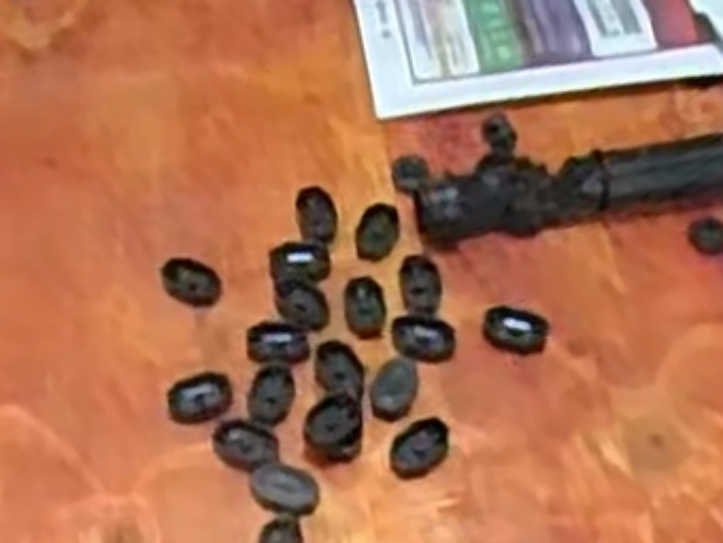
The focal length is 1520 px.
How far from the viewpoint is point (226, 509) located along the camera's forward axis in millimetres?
487

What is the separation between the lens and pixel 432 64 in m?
0.600

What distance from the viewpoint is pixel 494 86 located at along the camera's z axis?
0.596 m

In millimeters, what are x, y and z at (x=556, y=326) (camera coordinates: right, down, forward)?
(67, 19, 538)

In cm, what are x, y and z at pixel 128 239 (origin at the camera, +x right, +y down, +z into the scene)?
(-8.5, -1.2, 55.2)

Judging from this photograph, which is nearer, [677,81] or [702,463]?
[702,463]

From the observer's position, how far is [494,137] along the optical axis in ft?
1.903

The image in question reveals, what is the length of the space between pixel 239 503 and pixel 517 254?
0.141m

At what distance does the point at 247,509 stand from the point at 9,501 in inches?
3.04

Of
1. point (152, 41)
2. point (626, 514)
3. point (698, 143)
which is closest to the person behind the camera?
point (626, 514)

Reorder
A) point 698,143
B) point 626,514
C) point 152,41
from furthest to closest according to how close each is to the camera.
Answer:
point 152,41 > point 698,143 > point 626,514

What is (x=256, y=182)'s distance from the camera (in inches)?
22.34

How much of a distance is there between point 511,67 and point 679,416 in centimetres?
16.0

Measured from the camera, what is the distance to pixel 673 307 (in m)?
0.542

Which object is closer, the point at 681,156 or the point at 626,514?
the point at 626,514

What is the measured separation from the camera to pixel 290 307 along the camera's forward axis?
53.0 centimetres

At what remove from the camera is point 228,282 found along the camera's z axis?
53.8 centimetres

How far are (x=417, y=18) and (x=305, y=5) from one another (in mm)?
49

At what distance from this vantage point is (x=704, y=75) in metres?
0.598

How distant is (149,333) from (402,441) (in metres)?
0.097

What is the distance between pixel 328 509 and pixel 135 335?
94 mm

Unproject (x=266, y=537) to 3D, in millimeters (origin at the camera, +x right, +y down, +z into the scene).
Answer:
(-30, 83, 477)
